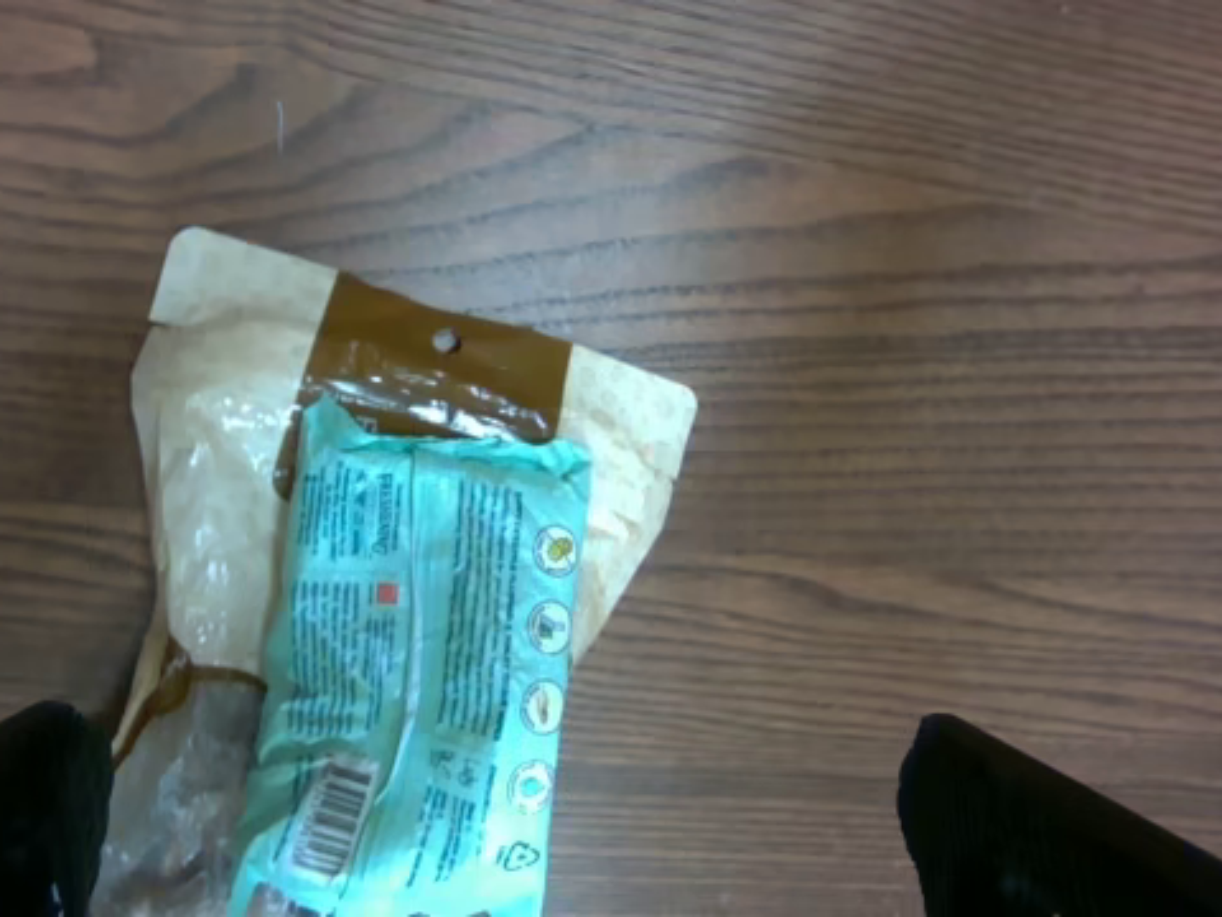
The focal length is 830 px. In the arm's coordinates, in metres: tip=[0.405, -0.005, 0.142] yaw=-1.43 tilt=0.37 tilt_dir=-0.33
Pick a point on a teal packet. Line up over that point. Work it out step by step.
Teal packet: at (403, 775)
Going straight down, the gripper lands at: (411, 547)
Gap right in the picture ~ -0.004 m
Gap up in the picture ~ -0.055 m
Picture right, in the arm's axes = (cos(yaw), sin(yaw)) = (cos(-1.43), sin(-1.43)) = (0.140, -0.990)
Picture up, in the arm's axes = (-sin(yaw), cos(yaw)) = (0.990, 0.140)
Move = gap right * picture right + gap up * picture up = -0.004 * (0.140, -0.990) + (-0.055) * (0.990, 0.140) = (-0.055, -0.004) m
New position = tip + move = (0.405, -0.005) + (-0.055, -0.004) = (0.350, -0.009) m
Length of the move = sqrt((-0.055)**2 + (-0.004)**2) = 0.055 m
Already lined up (within 0.02 m)? 0.055 >= 0.02, so no
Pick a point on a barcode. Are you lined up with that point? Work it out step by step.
Barcode: at (334, 803)
Going straight down, the gripper lands at: (411, 547)
Gap right in the picture ~ -0.020 m
Gap up in the picture ~ -0.060 m
Picture right, in the arm's axes = (cos(yaw), sin(yaw)) = (cos(-1.43), sin(-1.43)) = (0.140, -0.990)
Picture up, in the arm's axes = (-sin(yaw), cos(yaw)) = (0.990, 0.140)
Move = gap right * picture right + gap up * picture up = -0.020 * (0.140, -0.990) + (-0.060) * (0.990, 0.140) = (-0.062, 0.011) m
New position = tip + move = (0.405, -0.005) + (-0.062, 0.011) = (0.343, 0.006) m
Length of the move = sqrt((-0.062)**2 + 0.011**2) = 0.063 m
Lined up (within 0.02 m)? 0.063 >= 0.02, so no
